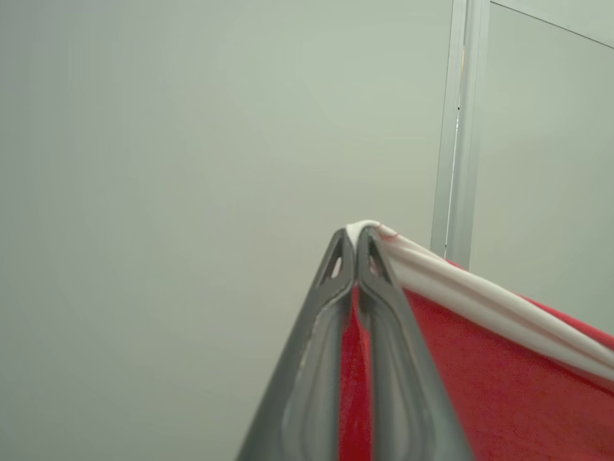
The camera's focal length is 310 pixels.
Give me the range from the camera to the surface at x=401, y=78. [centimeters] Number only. 44.6
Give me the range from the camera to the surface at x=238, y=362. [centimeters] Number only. 42.3
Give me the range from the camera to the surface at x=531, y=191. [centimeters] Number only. 51.5
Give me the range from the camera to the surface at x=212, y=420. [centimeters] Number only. 41.5
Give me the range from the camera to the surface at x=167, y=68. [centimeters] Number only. 39.4
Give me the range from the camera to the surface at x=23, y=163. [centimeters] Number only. 38.7
